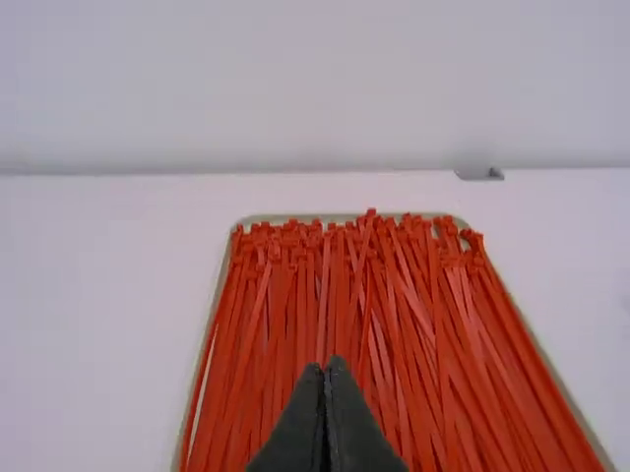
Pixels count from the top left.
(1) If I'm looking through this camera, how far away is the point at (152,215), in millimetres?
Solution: approximately 449 millimetres
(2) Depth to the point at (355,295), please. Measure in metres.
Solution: approximately 0.325 metres
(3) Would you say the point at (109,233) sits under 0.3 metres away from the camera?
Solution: no
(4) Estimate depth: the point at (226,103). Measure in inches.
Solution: approximately 20.0 inches
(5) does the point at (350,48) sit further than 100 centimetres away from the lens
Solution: no
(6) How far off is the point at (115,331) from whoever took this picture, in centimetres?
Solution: approximately 31.0 centimetres
